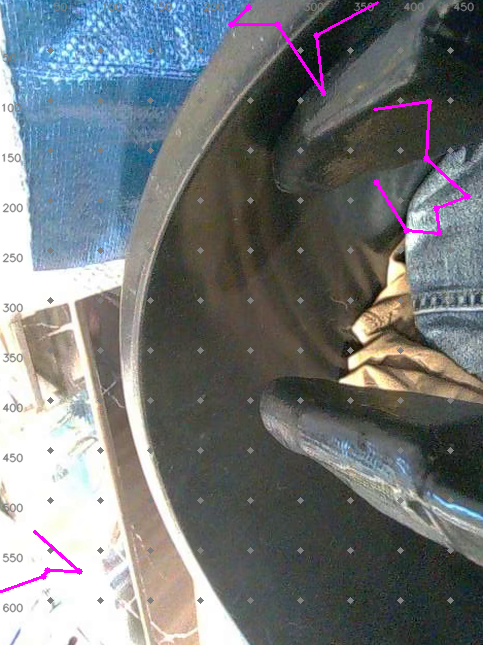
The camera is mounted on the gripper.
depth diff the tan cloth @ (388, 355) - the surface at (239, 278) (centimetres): 11.1
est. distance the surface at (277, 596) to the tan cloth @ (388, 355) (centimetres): 15.5
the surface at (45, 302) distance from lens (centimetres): 27.0
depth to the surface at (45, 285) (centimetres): 25.6
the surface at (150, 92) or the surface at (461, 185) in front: surface at (150, 92)
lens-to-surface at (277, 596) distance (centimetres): 20.1
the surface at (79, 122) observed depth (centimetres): 17.9
